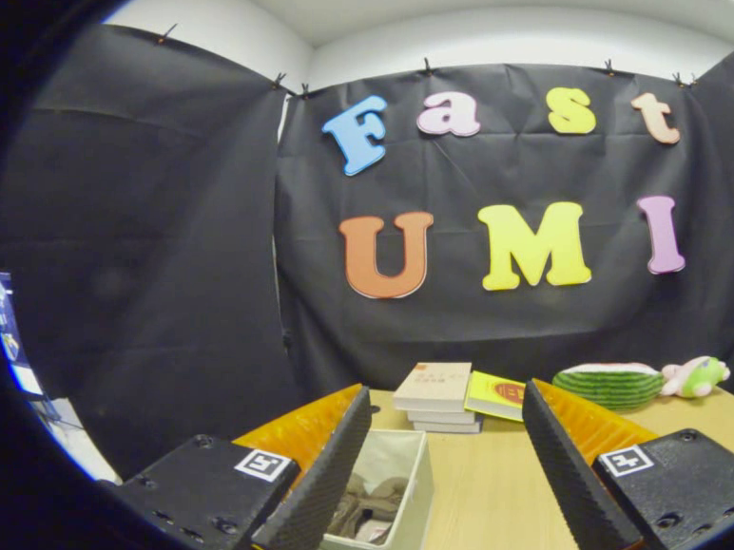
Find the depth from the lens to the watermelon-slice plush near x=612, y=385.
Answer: approx. 19.8 inches
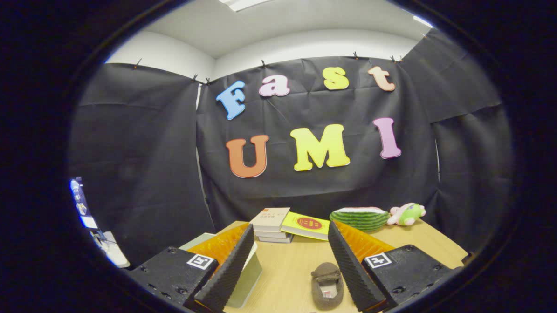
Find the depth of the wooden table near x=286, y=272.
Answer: approx. 14.4 inches
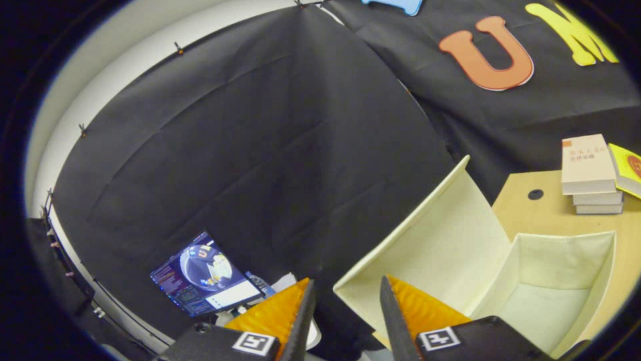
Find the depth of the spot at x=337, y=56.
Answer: approx. 29.9 inches
